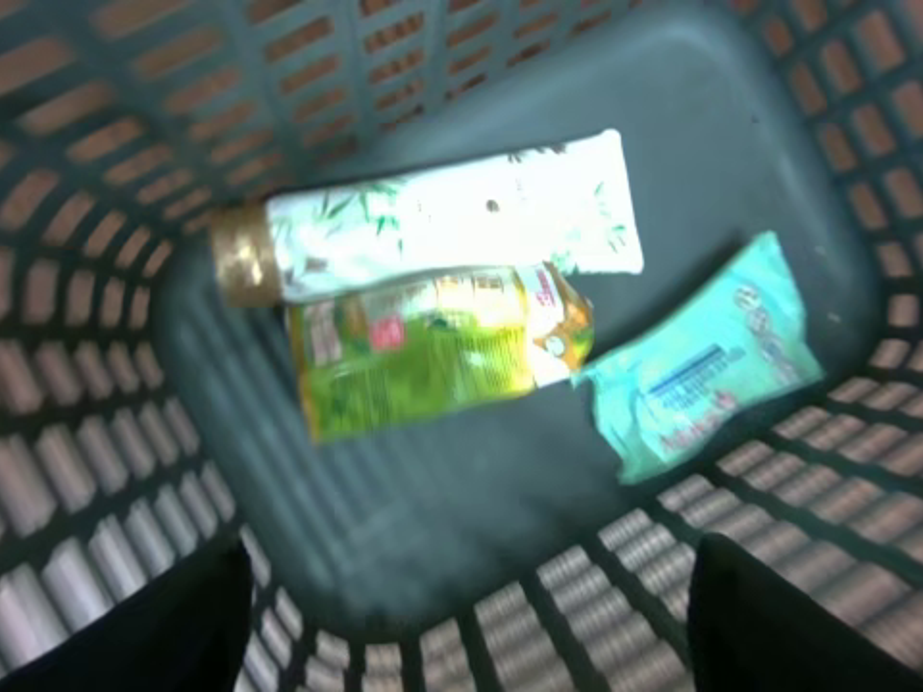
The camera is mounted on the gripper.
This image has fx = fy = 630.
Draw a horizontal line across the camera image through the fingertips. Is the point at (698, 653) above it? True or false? False.
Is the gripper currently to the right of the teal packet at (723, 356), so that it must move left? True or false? False.
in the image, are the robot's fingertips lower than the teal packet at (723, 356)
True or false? True.
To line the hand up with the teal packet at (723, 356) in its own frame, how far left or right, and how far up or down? Right: 13.7 centimetres and down: 7.5 centimetres.
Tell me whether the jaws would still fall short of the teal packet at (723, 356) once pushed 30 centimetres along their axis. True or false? False.
